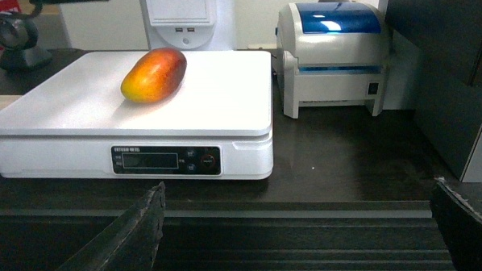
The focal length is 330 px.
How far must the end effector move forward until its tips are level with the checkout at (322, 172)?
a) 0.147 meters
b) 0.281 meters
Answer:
b) 0.281 meters
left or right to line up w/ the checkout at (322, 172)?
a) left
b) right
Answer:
b) right
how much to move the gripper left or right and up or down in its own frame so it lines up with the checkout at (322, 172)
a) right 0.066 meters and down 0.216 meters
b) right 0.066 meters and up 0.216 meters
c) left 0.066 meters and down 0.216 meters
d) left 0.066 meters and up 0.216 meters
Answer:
a) right 0.066 meters and down 0.216 meters
